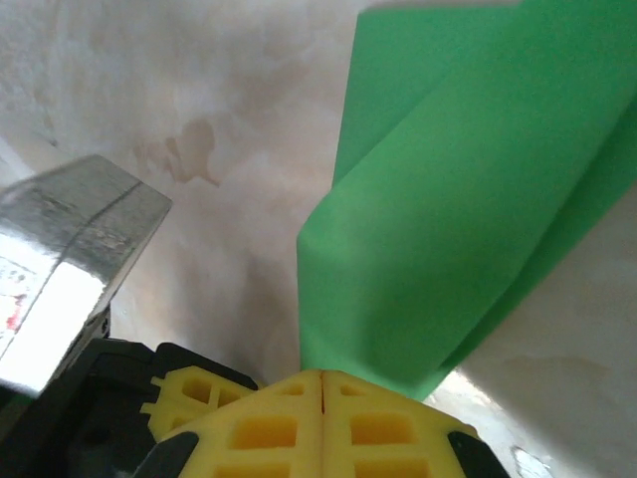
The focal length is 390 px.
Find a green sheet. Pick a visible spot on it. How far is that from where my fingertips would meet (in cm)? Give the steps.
Where the fingertips would meet: at (321, 391), depth ≈ 9.3 cm
Green sheet: at (488, 146), depth ≈ 8.6 cm
Ahead = object depth - fingertip depth = 8.6 - 9.3 = -0.7 cm
Right of the fingertips ≈ 3.7 cm
Down from the fingertips ≈ -5.7 cm
Distance = √(ahead² + right² + down²) = √((-0.7)² + 3.7² + (-5.7)²) = 6.8 cm
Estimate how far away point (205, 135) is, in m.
0.159
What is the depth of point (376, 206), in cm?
10.6
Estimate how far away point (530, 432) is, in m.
0.089
